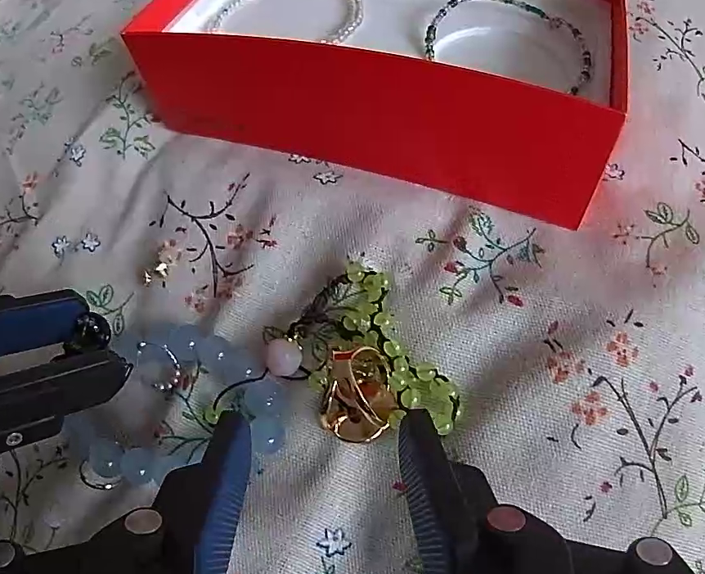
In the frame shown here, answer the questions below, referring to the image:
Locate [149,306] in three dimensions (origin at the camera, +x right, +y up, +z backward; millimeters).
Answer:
(-75, -7, -176)

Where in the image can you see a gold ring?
[361,399]

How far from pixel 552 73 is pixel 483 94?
0.05 metres

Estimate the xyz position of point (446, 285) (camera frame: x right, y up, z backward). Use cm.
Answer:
(3.0, 0.1, -16.2)

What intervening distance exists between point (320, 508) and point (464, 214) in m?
0.11

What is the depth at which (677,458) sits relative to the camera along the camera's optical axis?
0.12m

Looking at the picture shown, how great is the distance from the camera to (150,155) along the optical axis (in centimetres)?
20.9

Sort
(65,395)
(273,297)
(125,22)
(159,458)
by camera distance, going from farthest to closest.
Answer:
1. (125,22)
2. (273,297)
3. (159,458)
4. (65,395)

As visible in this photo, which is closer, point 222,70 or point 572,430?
point 572,430

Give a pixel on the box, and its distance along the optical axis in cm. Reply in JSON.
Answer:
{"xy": [385, 113], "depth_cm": 15.8}

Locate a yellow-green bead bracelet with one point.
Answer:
(385, 335)

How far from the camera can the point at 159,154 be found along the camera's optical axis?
0.21 metres

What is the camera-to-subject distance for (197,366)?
0.16 metres

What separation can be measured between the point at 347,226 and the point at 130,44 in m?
0.12

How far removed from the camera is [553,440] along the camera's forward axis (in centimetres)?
13.4

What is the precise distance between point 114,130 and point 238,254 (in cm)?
10.0

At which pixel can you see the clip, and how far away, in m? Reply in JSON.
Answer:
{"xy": [91, 328], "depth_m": 0.143}

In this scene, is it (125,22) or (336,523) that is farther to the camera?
(125,22)

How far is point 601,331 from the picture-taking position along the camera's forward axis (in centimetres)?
14.4

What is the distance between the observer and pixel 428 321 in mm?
158

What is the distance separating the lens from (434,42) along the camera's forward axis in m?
0.17
